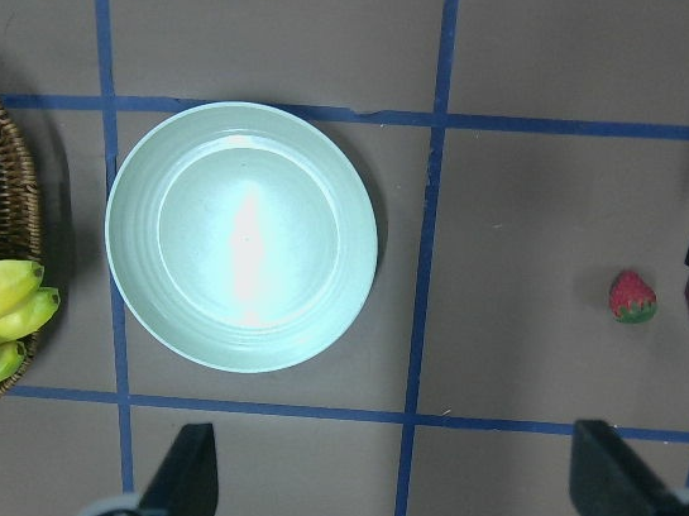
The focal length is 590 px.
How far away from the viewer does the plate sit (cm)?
About 44.6 centimeters.
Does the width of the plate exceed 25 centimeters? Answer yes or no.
No.
